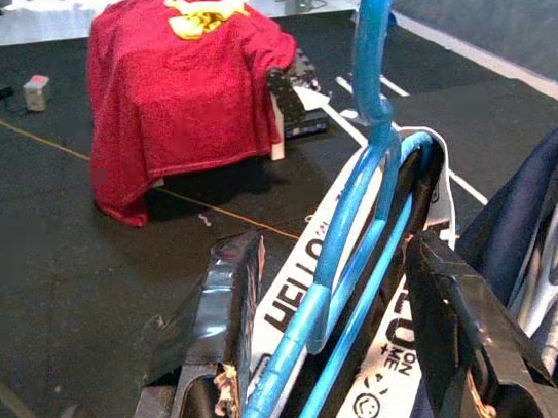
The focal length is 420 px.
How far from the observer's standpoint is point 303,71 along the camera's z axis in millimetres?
1141

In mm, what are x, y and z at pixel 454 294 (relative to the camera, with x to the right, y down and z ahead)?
(33, 16, 77)

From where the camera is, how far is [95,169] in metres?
1.159

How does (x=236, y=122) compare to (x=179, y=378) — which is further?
(x=236, y=122)

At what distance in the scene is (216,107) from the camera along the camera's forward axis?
1068 millimetres

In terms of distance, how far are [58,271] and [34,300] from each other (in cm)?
9.0

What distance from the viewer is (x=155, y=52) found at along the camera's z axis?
1061mm

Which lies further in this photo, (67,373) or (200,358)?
(67,373)

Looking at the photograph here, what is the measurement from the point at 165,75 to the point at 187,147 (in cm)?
19.0

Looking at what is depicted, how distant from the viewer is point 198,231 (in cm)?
117.1

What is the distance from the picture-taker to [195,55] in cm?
108.4

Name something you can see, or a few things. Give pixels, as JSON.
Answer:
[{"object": "blue hanger", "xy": [356, 263]}]

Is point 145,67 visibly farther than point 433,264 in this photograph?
Yes

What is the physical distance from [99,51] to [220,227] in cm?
69.6

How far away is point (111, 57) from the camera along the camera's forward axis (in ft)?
3.796

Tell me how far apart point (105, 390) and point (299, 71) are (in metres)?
0.903

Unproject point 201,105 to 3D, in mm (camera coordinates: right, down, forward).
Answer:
(-197, -268, 1056)

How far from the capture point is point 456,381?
2.87 inches
